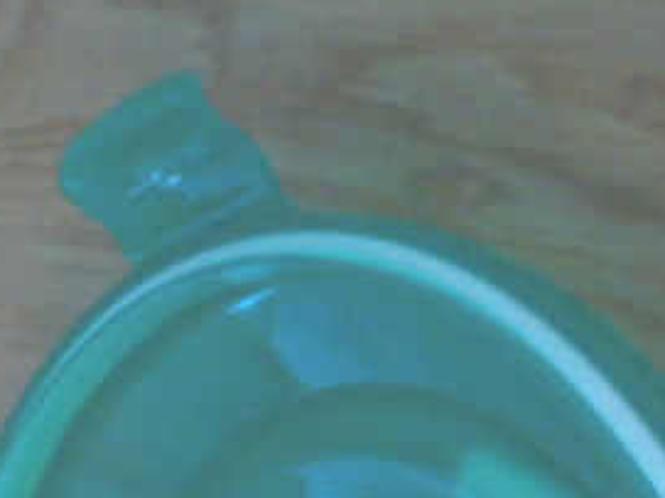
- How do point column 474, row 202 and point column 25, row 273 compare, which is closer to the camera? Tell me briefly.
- Closer: point column 474, row 202
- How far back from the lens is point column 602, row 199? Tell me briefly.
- 19.9 cm, roughly.
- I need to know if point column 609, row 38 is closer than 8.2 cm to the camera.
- nope
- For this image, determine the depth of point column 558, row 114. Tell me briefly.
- That's 20.4 cm.
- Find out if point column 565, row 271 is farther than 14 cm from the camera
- yep
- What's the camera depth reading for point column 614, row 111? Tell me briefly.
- 19.8 cm from the camera.
